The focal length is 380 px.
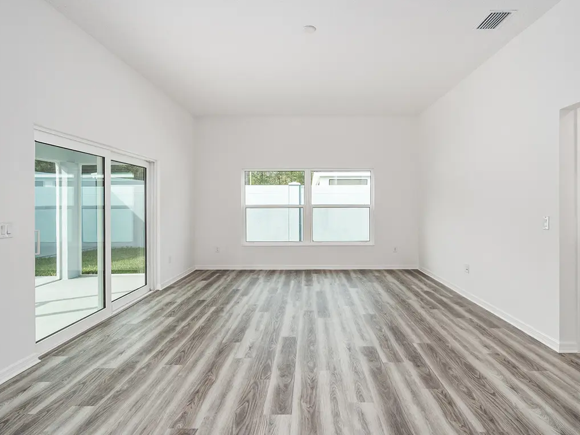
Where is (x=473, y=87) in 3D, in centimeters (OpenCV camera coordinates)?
(226, -159, 449)

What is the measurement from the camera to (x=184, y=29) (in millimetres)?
3535

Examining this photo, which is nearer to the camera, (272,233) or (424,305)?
(424,305)

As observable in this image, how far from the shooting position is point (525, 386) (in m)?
2.42

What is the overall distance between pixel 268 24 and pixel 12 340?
3210 mm

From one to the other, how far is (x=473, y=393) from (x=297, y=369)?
3.88 ft

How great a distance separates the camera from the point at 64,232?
3516 millimetres

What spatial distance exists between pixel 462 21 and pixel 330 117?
3.83m

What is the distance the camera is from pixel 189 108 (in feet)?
21.3

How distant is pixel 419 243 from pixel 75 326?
18.2 feet

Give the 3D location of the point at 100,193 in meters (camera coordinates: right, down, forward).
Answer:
(-1.99, -0.26, 4.10)

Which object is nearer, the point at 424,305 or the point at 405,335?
the point at 405,335

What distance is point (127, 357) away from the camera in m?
3.08

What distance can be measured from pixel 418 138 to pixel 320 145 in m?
1.82

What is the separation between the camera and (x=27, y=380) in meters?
2.71

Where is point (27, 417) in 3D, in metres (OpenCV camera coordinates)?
(-1.46, 1.12, 2.22)

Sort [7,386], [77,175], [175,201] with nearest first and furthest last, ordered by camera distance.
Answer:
[7,386], [77,175], [175,201]

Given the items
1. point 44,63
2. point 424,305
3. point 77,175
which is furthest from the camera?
point 424,305

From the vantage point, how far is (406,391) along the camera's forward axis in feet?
7.88

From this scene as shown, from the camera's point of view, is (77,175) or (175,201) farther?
(175,201)

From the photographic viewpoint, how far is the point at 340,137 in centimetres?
705

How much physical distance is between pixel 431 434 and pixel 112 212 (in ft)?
12.6

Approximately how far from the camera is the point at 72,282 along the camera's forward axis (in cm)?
368
